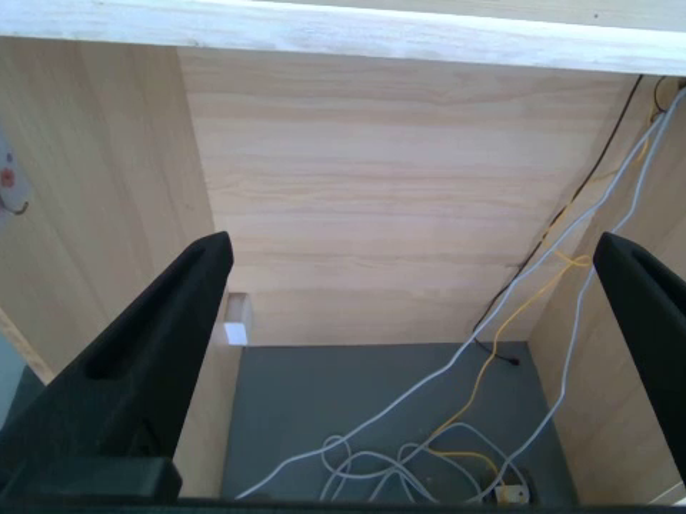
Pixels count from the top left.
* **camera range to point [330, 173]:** 78.3 cm
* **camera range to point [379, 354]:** 111.2 cm
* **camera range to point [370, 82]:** 68.0 cm
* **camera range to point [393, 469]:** 96.1 cm
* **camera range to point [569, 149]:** 76.6 cm
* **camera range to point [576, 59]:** 20.2 cm
